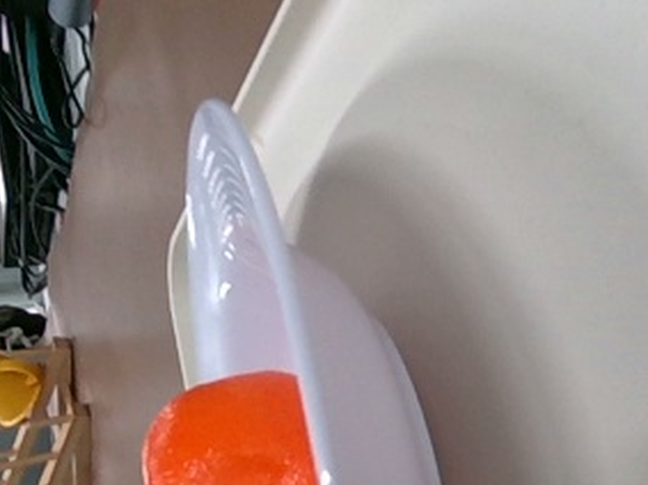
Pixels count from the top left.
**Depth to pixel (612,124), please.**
158 mm

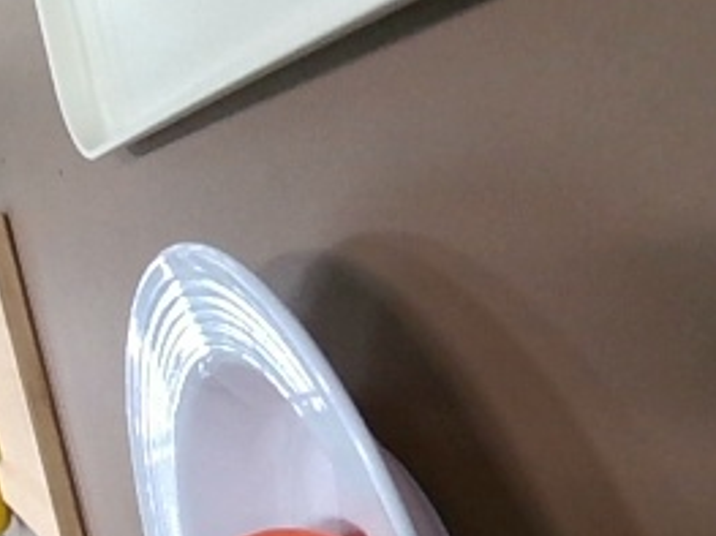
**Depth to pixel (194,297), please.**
265 mm

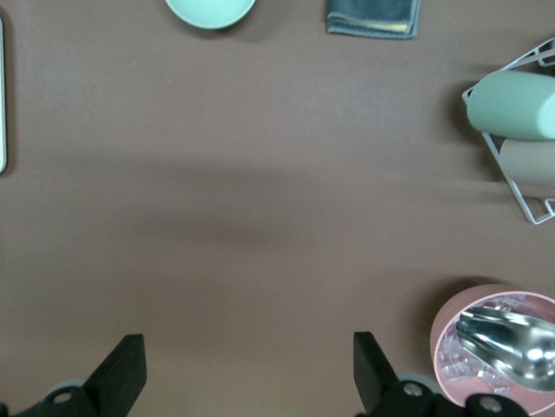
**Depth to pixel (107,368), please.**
118 mm

